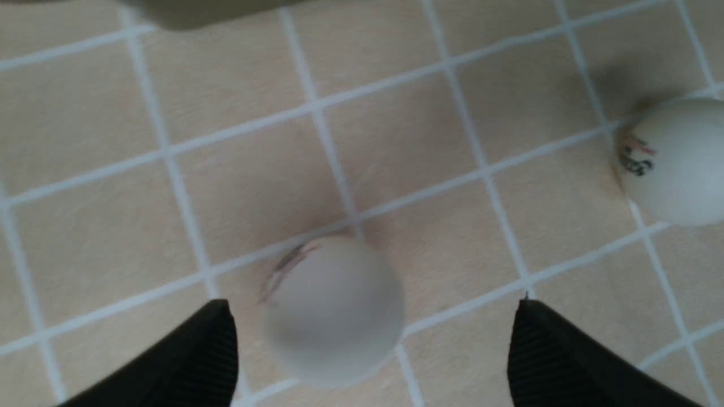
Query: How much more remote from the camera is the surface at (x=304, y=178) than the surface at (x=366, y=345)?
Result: about 0.038 m
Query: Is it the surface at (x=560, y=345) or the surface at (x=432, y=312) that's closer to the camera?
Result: the surface at (x=560, y=345)
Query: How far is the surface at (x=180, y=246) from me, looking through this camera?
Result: about 0.154 m
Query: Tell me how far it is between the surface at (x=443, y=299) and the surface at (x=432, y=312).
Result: about 0.005 m
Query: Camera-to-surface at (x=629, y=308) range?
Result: about 0.175 m
